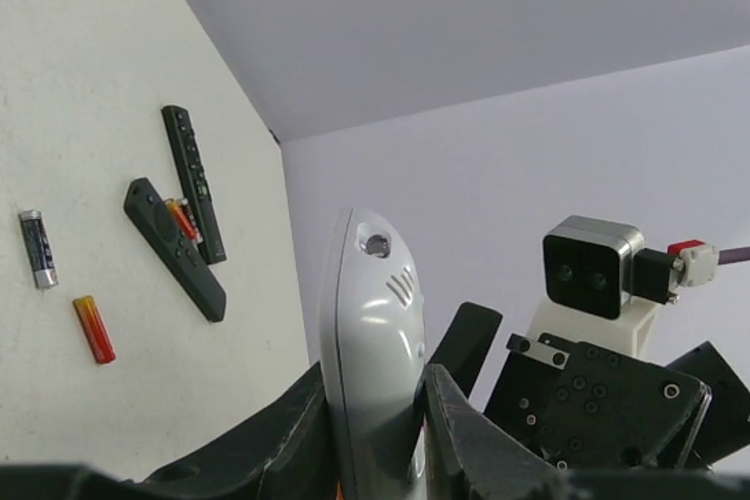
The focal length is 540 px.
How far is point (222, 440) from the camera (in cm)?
9.0
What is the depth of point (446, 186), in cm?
93.0
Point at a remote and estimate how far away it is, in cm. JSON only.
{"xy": [147, 212], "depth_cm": 41.5}
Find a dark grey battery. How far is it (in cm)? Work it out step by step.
Location: (37, 247)
Edges: (28, 211), (48, 288)
Size in the image = √((48 − 28)² + (288 − 211)²) = 80 px
Physical size ≈ 4.3 cm
Depth = focal length × physical size ÷ size in the image = 540 × 4.3 ÷ 80 = 29.0 cm
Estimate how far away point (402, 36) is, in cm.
76.4
